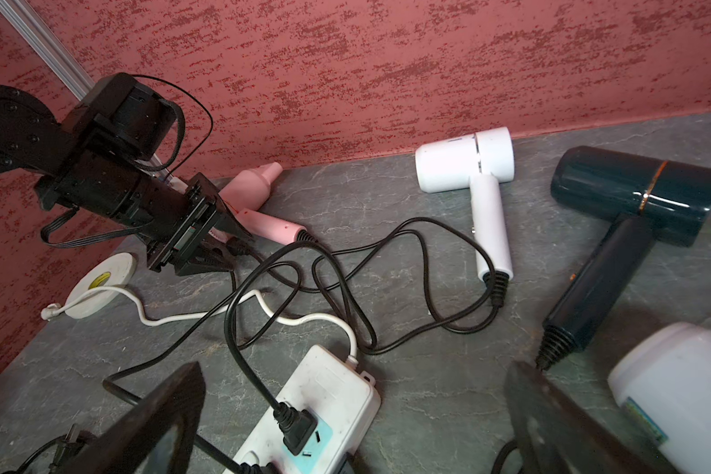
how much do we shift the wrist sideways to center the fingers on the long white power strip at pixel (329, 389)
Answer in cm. Looks like 2.4 centimeters to the left.
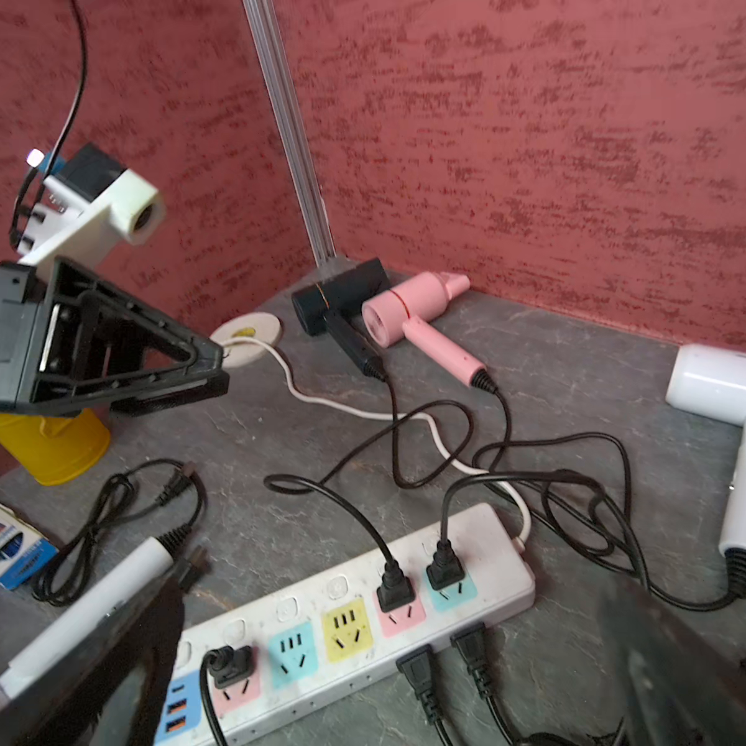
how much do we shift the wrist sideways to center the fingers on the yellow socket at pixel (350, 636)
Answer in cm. Looks like 3.1 centimeters to the left.
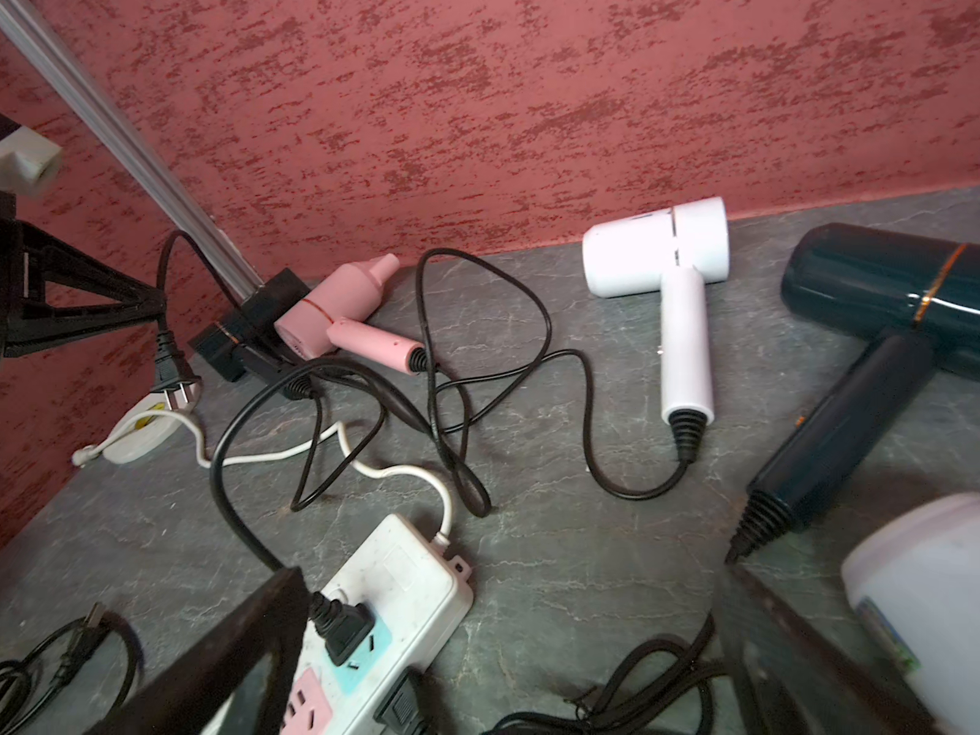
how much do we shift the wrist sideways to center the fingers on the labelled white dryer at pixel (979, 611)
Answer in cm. Looks like 15.7 centimeters to the right.
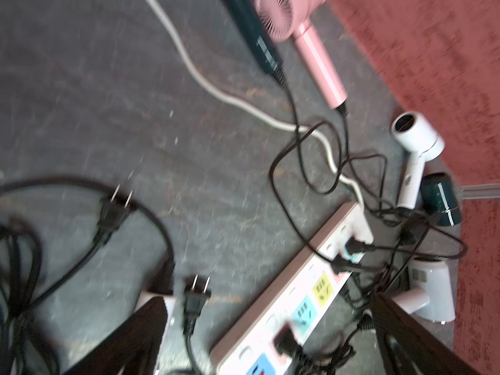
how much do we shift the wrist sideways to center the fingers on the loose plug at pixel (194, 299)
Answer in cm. Looks like 7.7 centimeters to the left.
